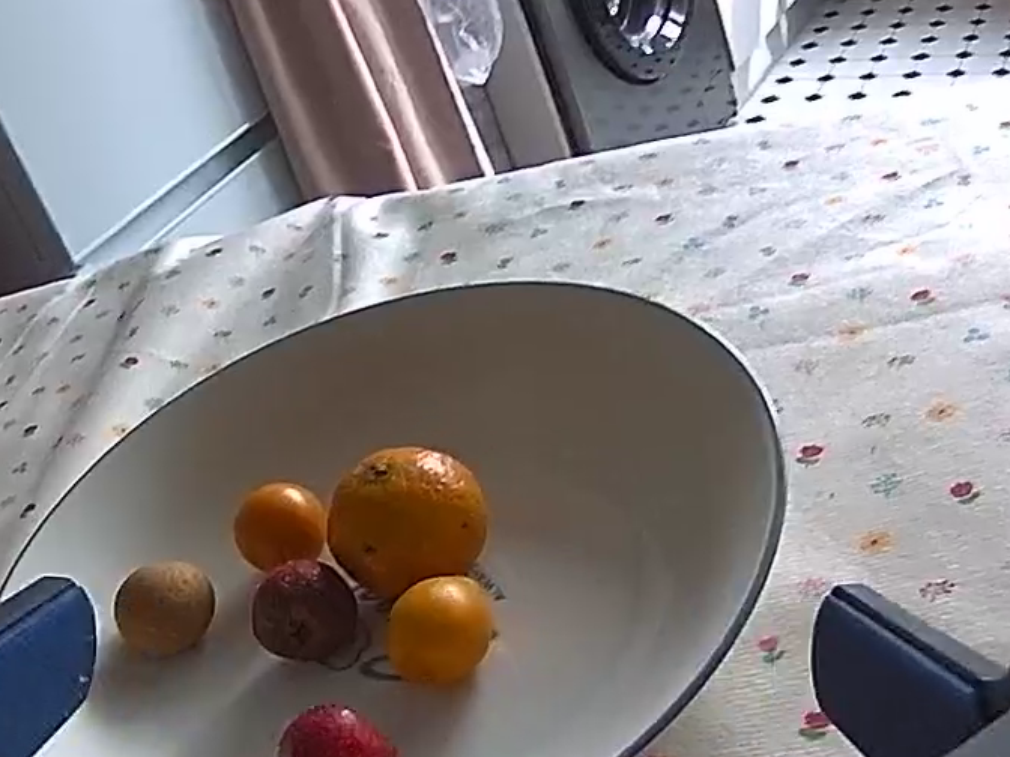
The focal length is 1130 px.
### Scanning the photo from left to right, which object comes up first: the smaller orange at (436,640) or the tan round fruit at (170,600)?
The tan round fruit

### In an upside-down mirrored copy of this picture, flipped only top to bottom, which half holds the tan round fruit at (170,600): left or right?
Left

